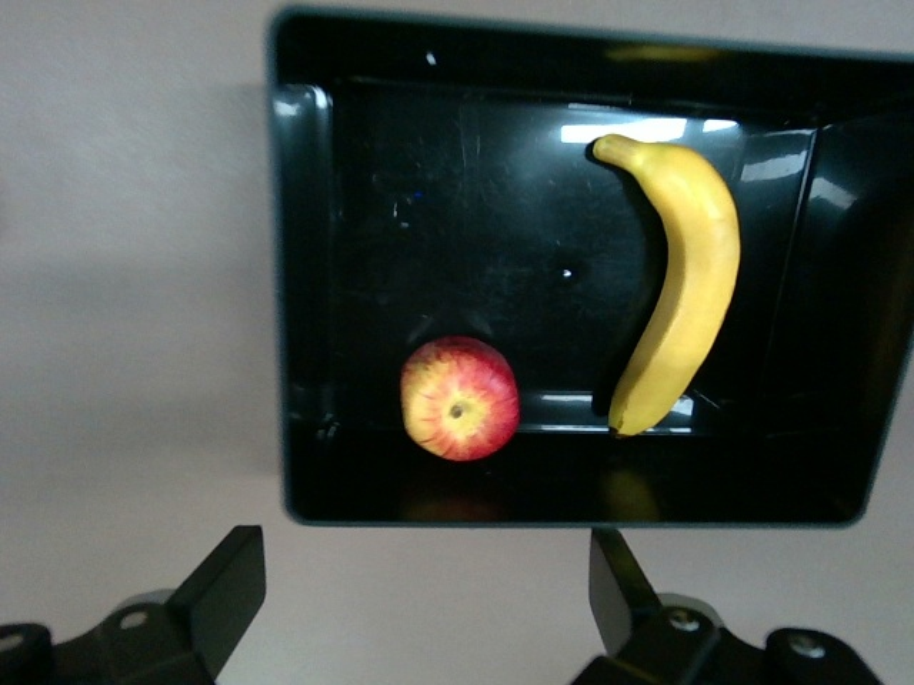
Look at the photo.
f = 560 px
is it lined up with the apple seen at (459,388) within 2 inches or not
1. No 2. Yes
2
vertical offset of the box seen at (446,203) from the tool axis in the gripper's own frame?
1. 5.3 inches up 2. 5.3 inches down
1
In the left-right direction, how far is the banana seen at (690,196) from the fingers?
1. 5.5 inches right 2. 5.5 inches left
1
In the direction the gripper is pointing, how far off is the box?
1. 7.4 inches 2. 15.2 inches 3. 3.6 inches
1
